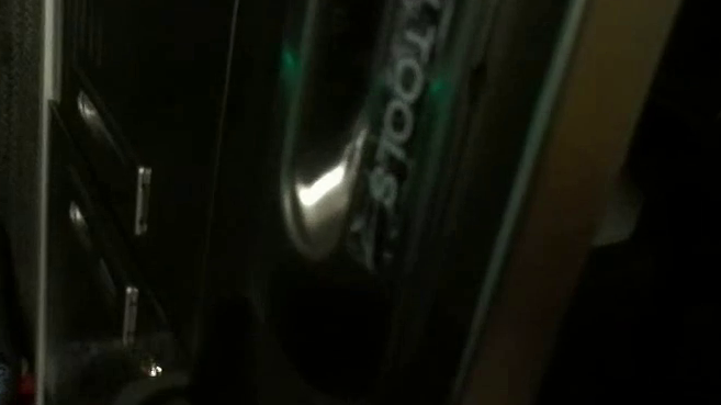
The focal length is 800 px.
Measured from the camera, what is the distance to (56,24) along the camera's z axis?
715 millimetres

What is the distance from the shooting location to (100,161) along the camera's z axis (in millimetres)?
609

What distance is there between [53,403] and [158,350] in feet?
1.40

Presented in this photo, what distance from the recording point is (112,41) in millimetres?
556

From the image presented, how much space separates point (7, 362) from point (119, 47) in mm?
577

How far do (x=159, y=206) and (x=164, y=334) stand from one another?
0.251ft

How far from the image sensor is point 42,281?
85.6 cm

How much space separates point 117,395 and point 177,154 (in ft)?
0.71

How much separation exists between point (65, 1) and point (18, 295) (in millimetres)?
439

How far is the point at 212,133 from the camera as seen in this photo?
39.1cm

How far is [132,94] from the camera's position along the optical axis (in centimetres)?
51.8

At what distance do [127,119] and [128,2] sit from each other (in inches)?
2.98

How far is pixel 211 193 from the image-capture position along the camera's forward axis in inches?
15.50

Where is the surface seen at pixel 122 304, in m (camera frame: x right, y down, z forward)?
(-0.166, 0.071, 0.552)

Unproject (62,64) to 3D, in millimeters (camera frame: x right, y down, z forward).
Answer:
(-267, -123, 707)

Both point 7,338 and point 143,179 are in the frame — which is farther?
point 7,338

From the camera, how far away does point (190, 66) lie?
418 millimetres

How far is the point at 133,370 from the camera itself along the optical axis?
1.759 ft

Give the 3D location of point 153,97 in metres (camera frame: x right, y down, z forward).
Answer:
(-0.125, -0.063, 0.479)
